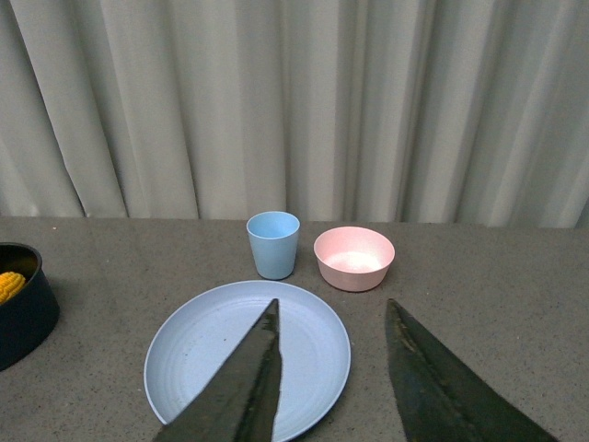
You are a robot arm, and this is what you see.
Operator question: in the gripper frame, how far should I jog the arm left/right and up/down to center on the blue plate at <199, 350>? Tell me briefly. You'd move 12.3 centimetres to the left and 27.9 centimetres down.
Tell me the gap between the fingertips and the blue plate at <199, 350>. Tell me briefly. Roughly 38.1 centimetres.
